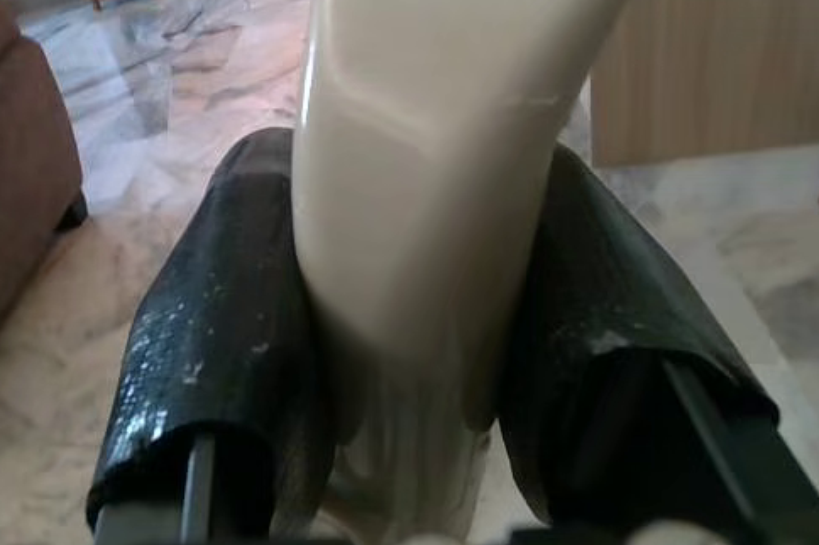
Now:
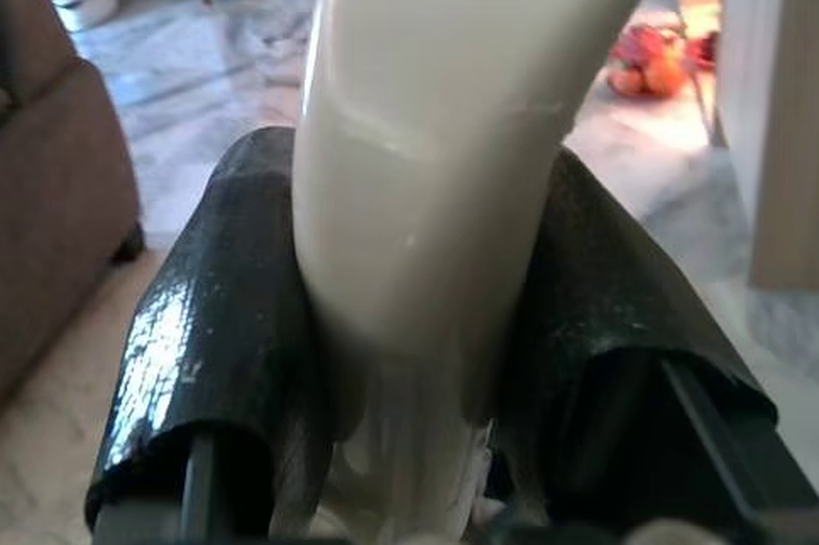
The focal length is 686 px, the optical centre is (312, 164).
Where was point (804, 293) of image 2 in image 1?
[631, 165]
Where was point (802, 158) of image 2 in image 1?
[618, 58]
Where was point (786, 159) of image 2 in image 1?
[607, 60]
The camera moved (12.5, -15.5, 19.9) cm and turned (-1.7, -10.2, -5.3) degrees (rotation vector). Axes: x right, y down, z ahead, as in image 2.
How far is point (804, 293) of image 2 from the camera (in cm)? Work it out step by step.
Match in image 1: (631, 165)
Lens distortion: small
With the camera's turn undone = (631, 165) rotated by (1.7, 10.2, 5.3) degrees = (794, 182)
Parallax in y = 182 - 293 = -111 px
Pixels from centre = 182 - 164 = 18 px
Depth = (focal length * move down - pixels from centre * move ahead) / parallax = (686 * (-15.5) - 18 * 19.9) / (-111) = (-10633 - 358.2) / (-111) = -10991.2 / (-111) = 99.0 cm
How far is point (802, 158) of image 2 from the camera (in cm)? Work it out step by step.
Match in image 1: (618, 58)
Lens distortion: small
With the camera's turn undone = (618, 58) rotated by (1.7, 10.2, 5.3) degrees = (792, 63)
Parallax in y = 63 - 158 = -95 px
Pixels from centre = 63 - 164 = -101 px
Depth = (focal length * move down - pixels from centre * move ahead) / parallax = (686 * (-15.5) - (-101) * 19.9) / (-95) = (-10633 - (-2009.9)) / (-95) = -8623.1 / (-95) = 90.8 cm
